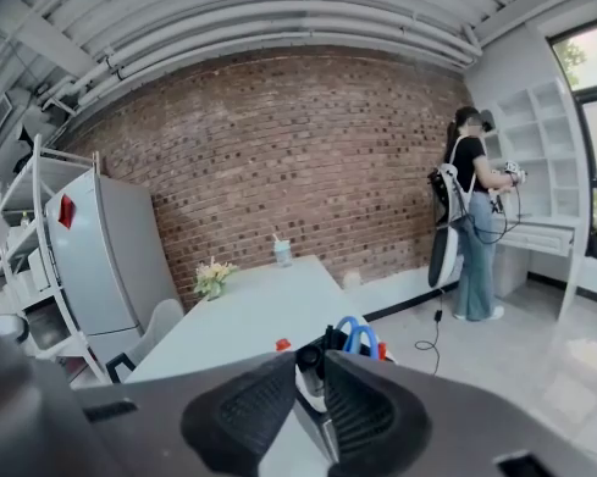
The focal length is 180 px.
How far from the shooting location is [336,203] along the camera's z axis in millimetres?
1422

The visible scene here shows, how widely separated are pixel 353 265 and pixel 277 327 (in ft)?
3.722

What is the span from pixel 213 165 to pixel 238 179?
233 mm

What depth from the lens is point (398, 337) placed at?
120.6cm

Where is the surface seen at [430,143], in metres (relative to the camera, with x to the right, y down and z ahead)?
(1.247, -0.956, 1.452)

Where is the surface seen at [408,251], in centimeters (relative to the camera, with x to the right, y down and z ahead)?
(100.7, 10.8, 152.2)

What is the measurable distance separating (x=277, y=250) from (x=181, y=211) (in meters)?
0.866

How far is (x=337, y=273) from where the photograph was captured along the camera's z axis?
4.840ft

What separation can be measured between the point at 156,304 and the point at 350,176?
1.674m

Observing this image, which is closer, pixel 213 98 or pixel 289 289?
pixel 289 289

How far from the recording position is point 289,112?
4.345 feet

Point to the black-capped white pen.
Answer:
(309,360)

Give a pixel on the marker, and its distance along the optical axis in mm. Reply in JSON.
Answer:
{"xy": [283, 344], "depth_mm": 169}

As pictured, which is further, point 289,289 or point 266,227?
point 266,227

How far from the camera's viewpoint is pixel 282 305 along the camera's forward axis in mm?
601

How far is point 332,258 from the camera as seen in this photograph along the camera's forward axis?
4.786 ft

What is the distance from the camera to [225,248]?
4.498ft

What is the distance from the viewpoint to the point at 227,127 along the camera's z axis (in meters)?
1.290

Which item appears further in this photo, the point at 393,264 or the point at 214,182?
the point at 393,264

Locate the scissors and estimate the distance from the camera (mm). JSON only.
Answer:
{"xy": [354, 337], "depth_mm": 164}
